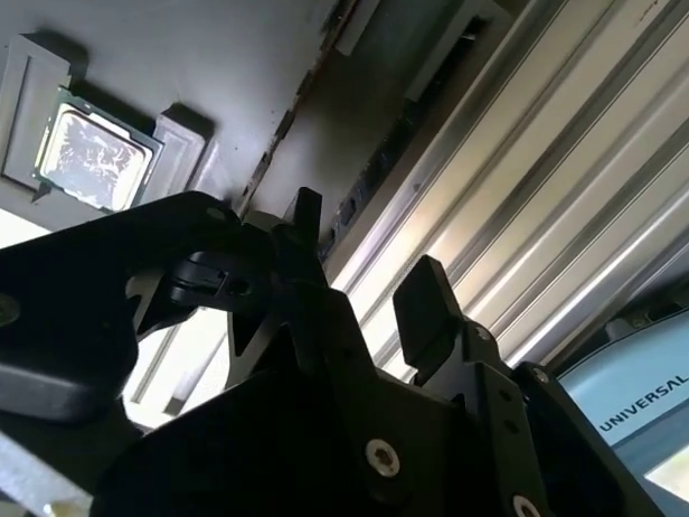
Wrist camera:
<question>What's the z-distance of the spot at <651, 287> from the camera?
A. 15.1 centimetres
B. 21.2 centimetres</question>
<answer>B</answer>
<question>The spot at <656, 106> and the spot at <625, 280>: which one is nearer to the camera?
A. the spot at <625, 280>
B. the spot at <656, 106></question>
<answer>B</answer>
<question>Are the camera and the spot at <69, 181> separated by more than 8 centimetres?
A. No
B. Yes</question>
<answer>B</answer>
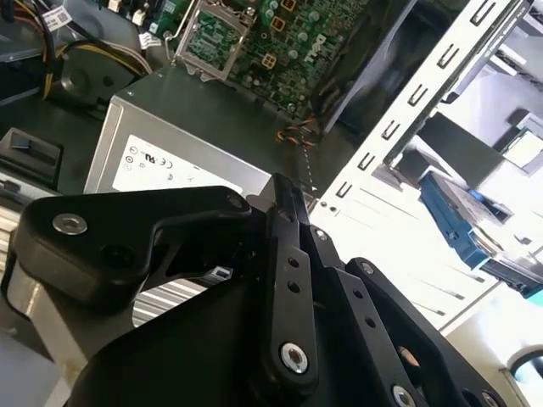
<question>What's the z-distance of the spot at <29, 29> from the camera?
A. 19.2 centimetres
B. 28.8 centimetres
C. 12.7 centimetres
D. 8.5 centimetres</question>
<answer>B</answer>
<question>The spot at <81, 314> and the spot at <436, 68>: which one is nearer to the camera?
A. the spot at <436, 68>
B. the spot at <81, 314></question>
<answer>B</answer>
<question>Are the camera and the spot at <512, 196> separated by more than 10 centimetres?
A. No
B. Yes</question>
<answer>B</answer>
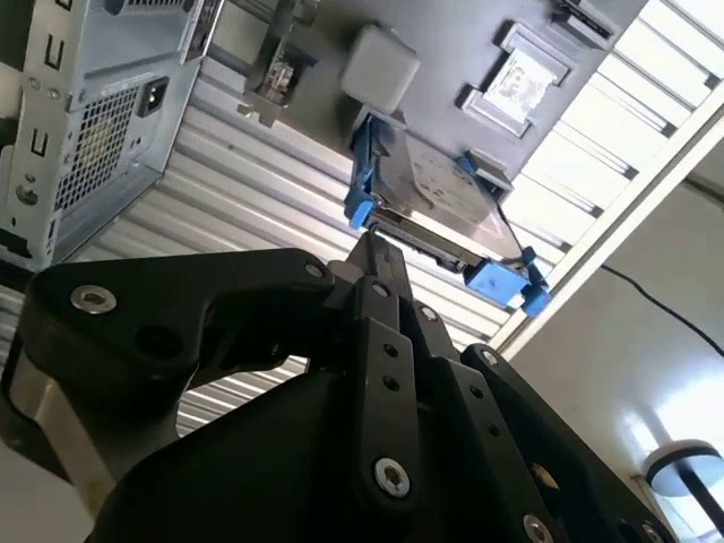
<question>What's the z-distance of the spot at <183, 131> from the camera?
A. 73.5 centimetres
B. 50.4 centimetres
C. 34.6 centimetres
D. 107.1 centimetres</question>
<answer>C</answer>
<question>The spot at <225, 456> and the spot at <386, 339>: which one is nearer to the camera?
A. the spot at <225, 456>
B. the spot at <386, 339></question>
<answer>A</answer>
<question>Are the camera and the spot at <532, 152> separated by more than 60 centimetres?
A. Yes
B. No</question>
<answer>B</answer>
